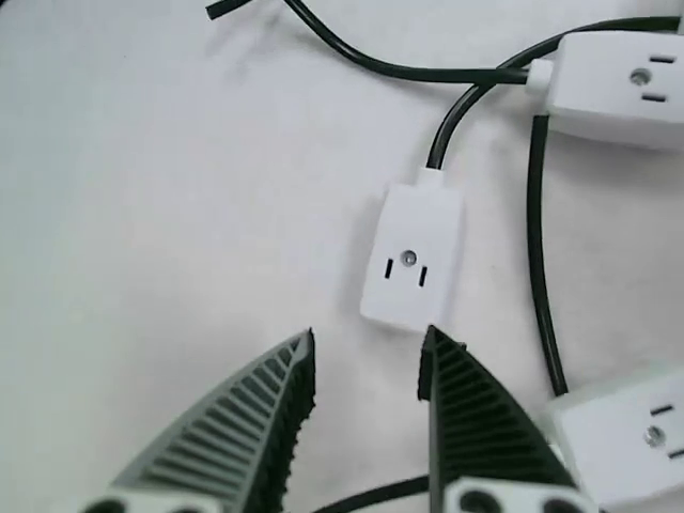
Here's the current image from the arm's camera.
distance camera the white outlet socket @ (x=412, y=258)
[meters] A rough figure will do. Around 0.19m.
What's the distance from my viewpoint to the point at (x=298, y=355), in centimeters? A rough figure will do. It's 12cm away.
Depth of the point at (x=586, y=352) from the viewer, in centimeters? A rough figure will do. It's roughly 17cm from the lens.
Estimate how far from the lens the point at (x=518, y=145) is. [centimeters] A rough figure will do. Roughly 18cm.
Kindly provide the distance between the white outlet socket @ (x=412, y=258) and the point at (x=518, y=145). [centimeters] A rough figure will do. Approximately 6cm.
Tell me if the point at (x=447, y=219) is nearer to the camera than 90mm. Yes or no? No.
